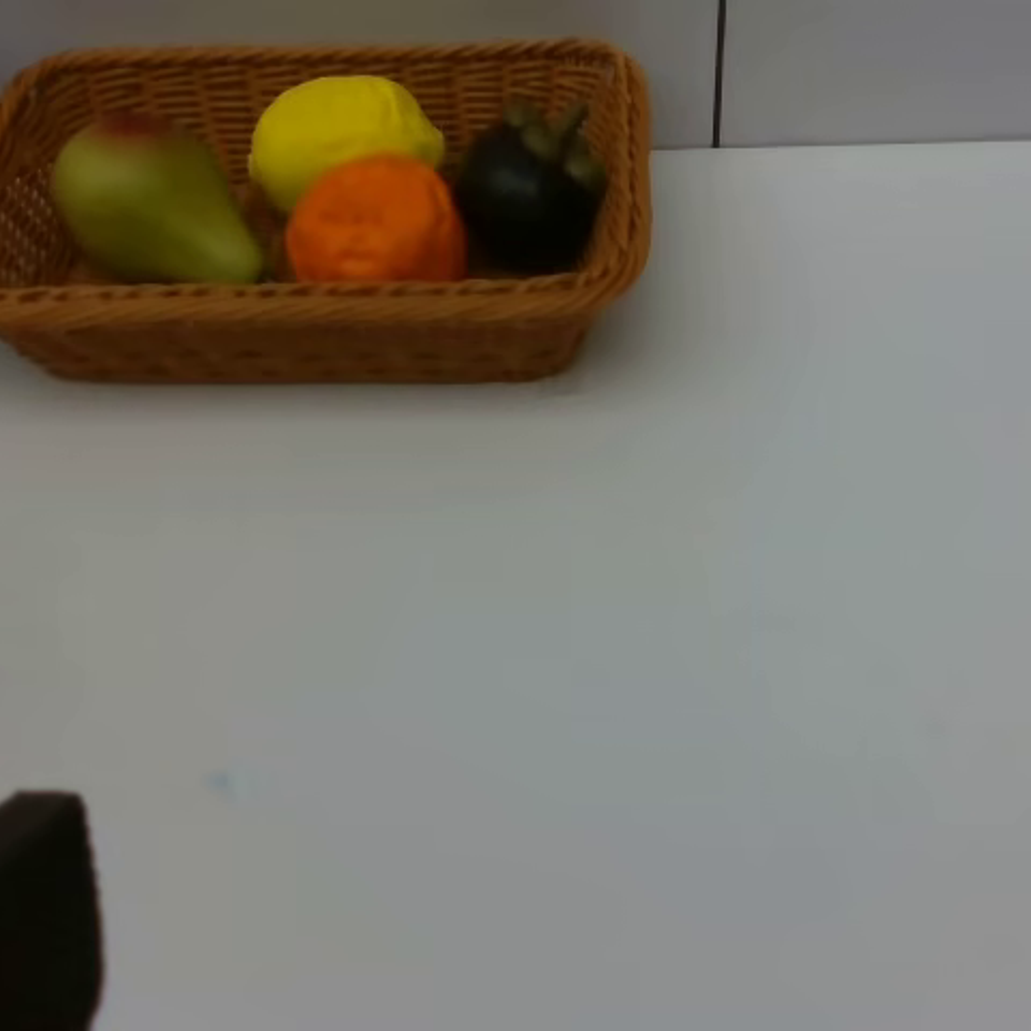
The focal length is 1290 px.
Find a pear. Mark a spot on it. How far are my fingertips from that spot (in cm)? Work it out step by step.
Where the fingertips would meet: at (617, 856), depth ≈ 12.0 cm
Pear: at (144, 198), depth ≈ 54.3 cm
Ahead = object depth − fingertip depth = 54.3 − 12.0 = 42.3 cm
Right of the fingertips ≈ -18.0 cm
Down from the fingertips ≈ -16.6 cm
Straight-line distance = √(ahead² + right² + down²) = √(42.3² + (-18.0)² + (-16.6)²) = 48.9 cm
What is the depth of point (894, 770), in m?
0.41
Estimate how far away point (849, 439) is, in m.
0.52
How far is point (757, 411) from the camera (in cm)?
53.1
